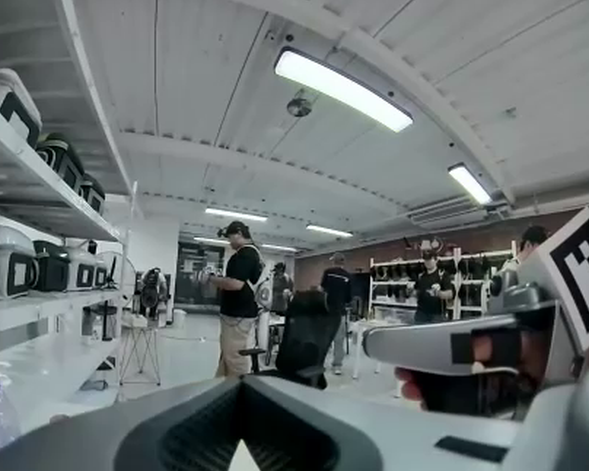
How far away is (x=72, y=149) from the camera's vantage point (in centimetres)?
57.6

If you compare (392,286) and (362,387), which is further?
(392,286)

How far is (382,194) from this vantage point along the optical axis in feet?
12.774

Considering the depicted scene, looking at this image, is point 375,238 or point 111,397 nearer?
point 111,397

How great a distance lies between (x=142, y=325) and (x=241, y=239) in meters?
1.236

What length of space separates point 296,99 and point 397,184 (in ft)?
8.211

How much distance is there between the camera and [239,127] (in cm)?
226.7

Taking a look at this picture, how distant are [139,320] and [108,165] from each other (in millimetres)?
1409

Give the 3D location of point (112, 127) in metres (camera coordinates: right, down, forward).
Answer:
(-1.796, -1.242, 1.748)

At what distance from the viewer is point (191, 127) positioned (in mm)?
2160

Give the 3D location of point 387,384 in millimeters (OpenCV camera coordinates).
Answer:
(1290, 1825, 2456)

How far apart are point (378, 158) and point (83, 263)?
319.3 cm

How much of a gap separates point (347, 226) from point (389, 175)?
2073mm

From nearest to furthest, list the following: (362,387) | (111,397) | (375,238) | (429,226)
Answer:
(111,397) < (362,387) < (429,226) < (375,238)

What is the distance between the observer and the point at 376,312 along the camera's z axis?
4.586 metres

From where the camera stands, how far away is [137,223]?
4039 millimetres

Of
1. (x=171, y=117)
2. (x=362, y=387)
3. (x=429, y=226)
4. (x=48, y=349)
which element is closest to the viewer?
(x=48, y=349)

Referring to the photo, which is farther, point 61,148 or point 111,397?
point 111,397

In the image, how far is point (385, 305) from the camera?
4486 millimetres

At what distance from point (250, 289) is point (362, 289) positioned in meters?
4.186

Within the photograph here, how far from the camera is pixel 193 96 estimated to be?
5.781 ft

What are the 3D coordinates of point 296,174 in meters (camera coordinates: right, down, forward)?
(0.045, -0.856, 3.136)

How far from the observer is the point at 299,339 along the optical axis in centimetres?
152.4
